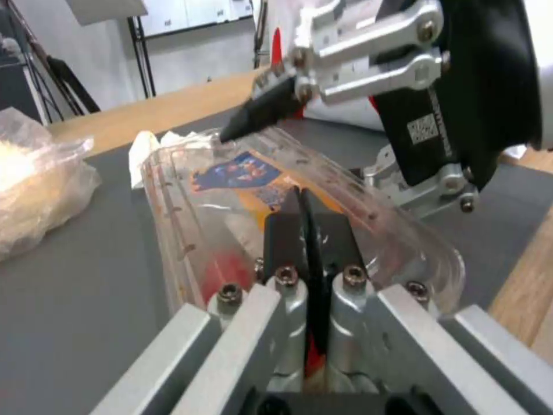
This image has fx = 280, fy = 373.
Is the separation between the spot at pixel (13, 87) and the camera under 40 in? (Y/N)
Y
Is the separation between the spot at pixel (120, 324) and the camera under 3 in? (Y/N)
N
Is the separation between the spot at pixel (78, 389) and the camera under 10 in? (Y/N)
Y
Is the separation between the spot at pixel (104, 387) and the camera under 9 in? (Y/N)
Y
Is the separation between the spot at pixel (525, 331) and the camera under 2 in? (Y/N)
N
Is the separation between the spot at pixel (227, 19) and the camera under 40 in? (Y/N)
N
